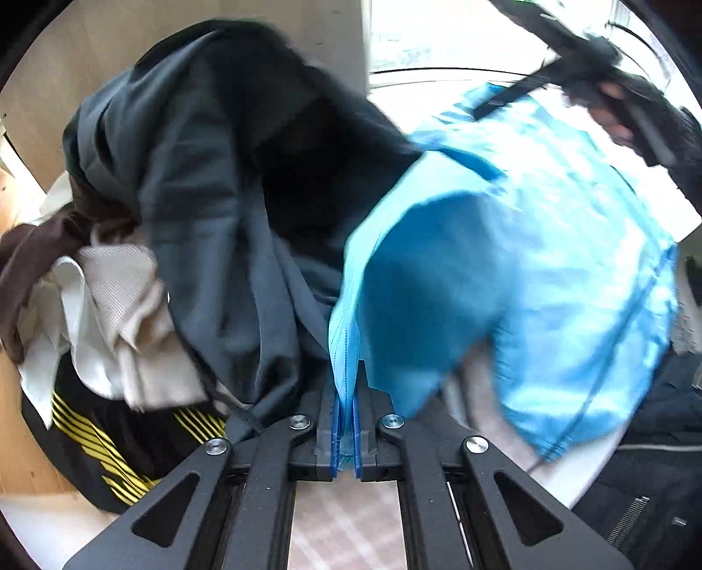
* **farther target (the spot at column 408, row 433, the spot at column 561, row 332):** spot at column 561, row 332
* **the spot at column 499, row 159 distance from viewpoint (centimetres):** 32.3
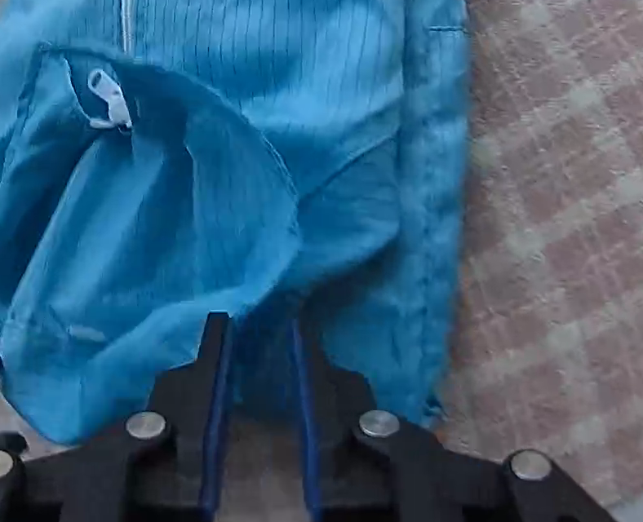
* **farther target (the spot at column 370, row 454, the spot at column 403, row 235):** spot at column 403, row 235
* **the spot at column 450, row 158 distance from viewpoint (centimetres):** 17.9
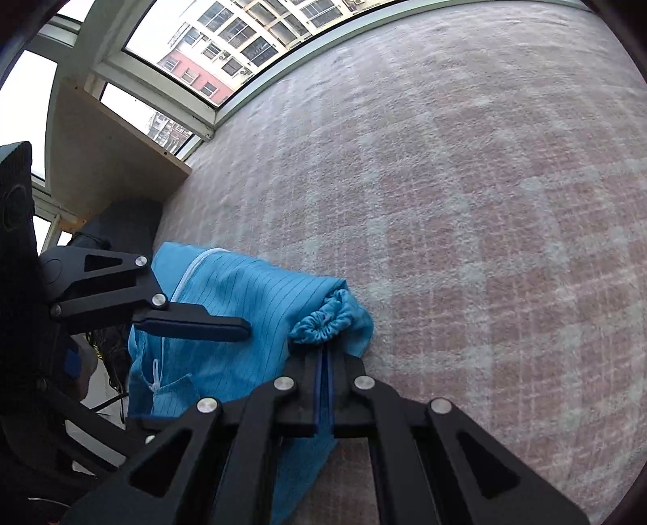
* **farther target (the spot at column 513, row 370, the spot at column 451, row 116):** spot at column 451, row 116
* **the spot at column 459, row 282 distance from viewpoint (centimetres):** 11.1
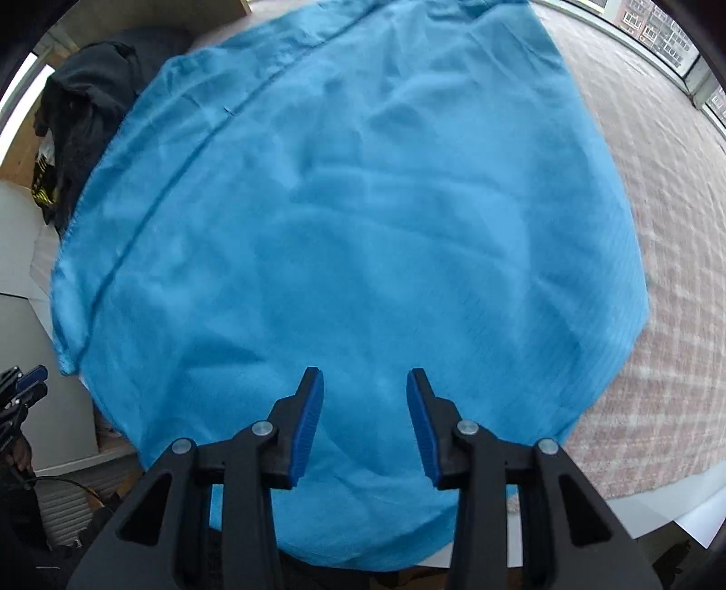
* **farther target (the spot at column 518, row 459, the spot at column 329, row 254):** spot at column 329, row 254
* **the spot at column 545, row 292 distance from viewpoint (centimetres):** 17.0
